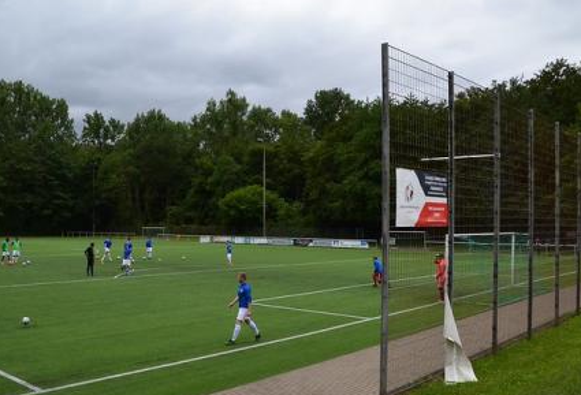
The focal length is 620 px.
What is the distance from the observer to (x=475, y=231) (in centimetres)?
1235

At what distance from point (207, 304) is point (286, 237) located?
56.2m

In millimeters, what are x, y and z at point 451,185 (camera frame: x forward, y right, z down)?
(10519, 2664, -201)

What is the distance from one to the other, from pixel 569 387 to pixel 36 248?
183 feet

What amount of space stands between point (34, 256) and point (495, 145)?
39788mm

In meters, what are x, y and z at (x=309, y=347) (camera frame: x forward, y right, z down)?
(14.09, 0.42, 3.40)

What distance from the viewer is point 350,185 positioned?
6982 cm

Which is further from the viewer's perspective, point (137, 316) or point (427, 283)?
point (137, 316)

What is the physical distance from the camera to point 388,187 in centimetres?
874

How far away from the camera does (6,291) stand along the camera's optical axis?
918 inches

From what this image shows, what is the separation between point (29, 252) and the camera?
4987cm

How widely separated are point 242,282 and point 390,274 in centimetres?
617

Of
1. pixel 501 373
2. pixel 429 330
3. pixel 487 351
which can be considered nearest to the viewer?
pixel 501 373

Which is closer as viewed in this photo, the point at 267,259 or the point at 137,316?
the point at 137,316

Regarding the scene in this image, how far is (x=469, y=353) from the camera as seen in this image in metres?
12.2

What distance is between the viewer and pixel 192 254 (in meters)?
48.6

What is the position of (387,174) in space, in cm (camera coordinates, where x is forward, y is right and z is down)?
(865, 132, -32)

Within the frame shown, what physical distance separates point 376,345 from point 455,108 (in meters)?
5.80

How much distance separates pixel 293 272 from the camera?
33.4 meters

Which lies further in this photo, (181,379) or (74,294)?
(74,294)

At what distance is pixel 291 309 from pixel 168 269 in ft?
51.1

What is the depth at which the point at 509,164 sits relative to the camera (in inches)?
524

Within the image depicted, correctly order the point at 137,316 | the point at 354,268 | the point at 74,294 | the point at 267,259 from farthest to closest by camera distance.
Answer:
the point at 267,259 > the point at 354,268 > the point at 74,294 > the point at 137,316
